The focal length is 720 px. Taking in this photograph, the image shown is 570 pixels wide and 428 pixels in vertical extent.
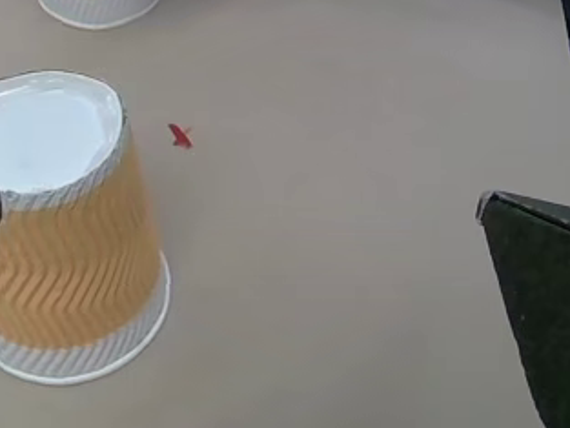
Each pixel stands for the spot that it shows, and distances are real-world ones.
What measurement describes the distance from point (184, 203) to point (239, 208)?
2.1cm

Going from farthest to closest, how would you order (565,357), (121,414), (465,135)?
1. (465,135)
2. (121,414)
3. (565,357)

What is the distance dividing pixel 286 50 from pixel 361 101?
46 millimetres

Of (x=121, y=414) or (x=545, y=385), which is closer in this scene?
(x=545, y=385)

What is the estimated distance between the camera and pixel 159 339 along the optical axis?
0.801ft

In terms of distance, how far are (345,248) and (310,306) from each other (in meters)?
0.030

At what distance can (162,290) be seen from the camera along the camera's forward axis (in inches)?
9.92

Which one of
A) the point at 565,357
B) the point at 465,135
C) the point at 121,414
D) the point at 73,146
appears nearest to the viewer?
the point at 565,357

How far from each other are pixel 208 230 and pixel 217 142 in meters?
0.046

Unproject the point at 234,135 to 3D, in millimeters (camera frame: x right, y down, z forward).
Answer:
(-22, -34, 307)

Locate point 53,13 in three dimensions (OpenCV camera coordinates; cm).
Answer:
(-11.6, -10.2, 34.7)

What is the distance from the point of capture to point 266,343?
24.8 cm

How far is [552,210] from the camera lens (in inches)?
3.66

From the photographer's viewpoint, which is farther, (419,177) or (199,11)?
(199,11)

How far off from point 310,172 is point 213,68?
2.92 inches

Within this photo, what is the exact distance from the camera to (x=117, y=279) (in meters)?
0.209

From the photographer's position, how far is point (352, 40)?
35.2 cm

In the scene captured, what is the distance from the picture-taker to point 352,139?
31.2 cm

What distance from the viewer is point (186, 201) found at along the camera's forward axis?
11.11 inches

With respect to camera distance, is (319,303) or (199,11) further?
(199,11)

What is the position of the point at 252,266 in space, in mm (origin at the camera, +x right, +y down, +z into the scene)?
(-13, 19, 267)

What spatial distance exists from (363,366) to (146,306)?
0.243ft

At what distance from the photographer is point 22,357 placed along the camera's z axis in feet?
0.726
